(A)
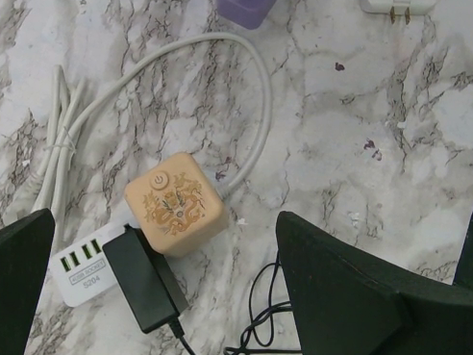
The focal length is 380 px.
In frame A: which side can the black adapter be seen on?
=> Left
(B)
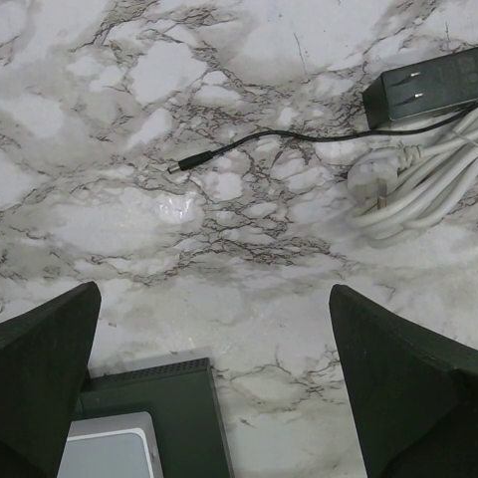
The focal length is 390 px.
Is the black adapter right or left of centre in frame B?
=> Right
